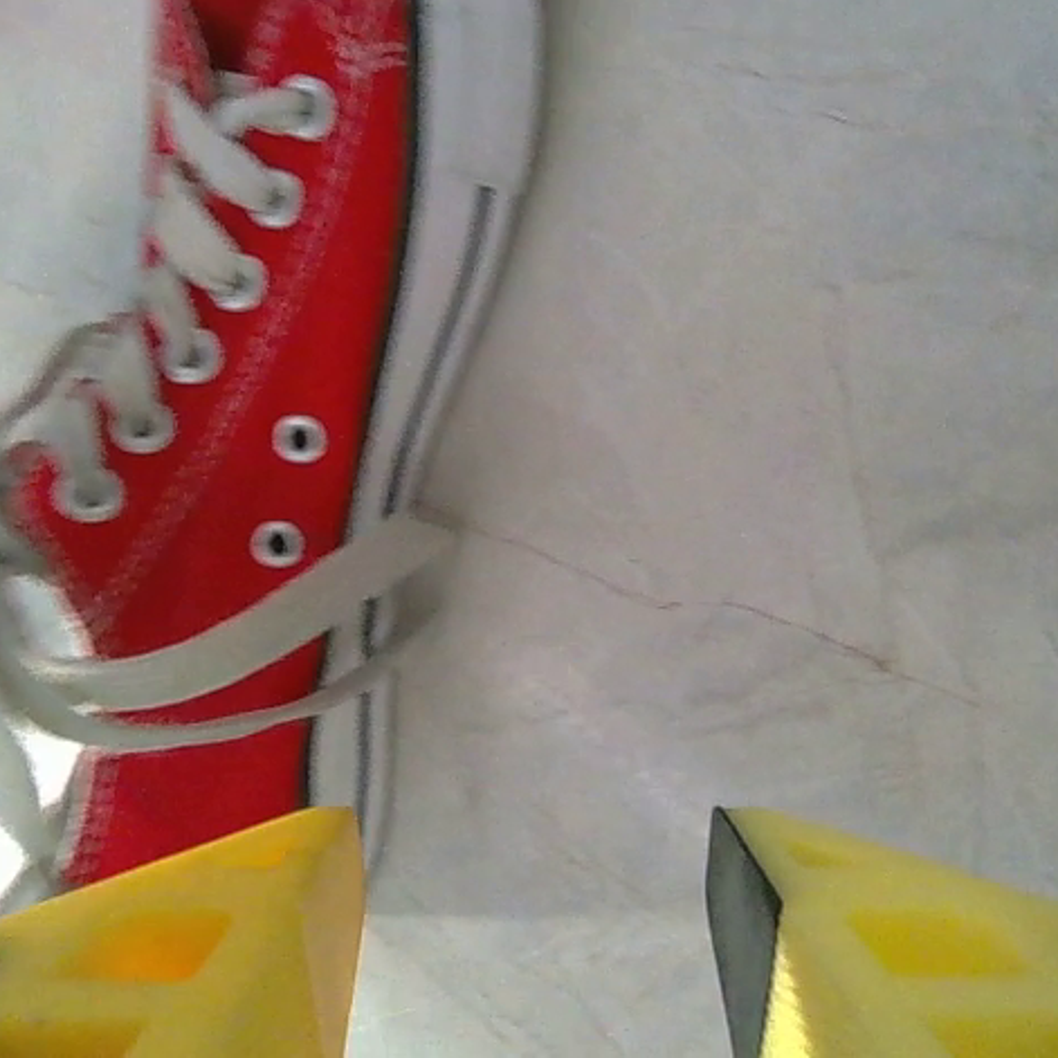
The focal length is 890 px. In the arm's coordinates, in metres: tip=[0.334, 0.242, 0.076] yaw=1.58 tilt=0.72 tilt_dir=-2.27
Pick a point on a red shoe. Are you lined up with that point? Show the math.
Red shoe: pixel (205, 468)
Going straight down, the gripper lands at: (752, 725)
Gap right in the picture: about -0.083 m
Gap up in the picture: about 0.045 m
Picture right, in the arm's axes = (cos(yaw), sin(yaw)) = (cos(1.58), sin(1.58)) = (-0.009, 1.000)
Picture up, in the arm's axes = (-sin(yaw), cos(yaw)) = (-1.000, -0.009)
Move = gap right * picture right + gap up * picture up = -0.083 * (-0.009, 1.000) + 0.045 * (-1.000, -0.009) = (-0.044, -0.083) m
New position = tip + move = (0.334, 0.242) + (-0.044, -0.083) = (0.290, 0.159) m
Distance to move = sqrt((-0.044)^2 + (-0.083)^2) = 0.094 m
Lined up (within 0.02 m)? 0.094 >= 0.02, so no
